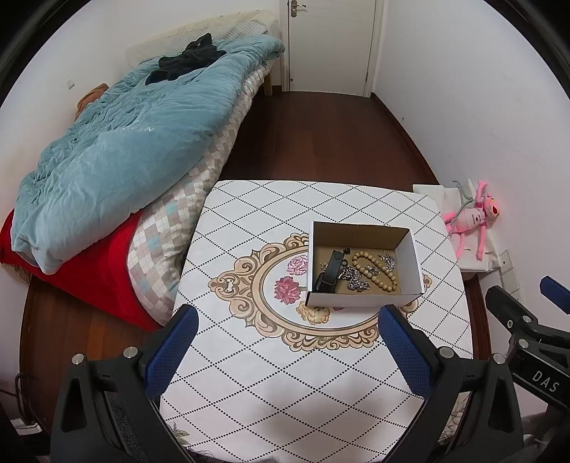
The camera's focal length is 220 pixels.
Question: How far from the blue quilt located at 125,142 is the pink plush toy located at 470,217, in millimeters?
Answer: 1144 millimeters

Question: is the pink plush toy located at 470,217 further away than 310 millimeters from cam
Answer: Yes

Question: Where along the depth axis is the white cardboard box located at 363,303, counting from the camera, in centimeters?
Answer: 31.6 centimeters

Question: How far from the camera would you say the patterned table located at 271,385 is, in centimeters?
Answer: 27.5 centimeters

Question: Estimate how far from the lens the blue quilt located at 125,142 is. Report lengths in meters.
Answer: 0.343 meters

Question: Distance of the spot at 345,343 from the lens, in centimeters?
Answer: 30.7 centimeters

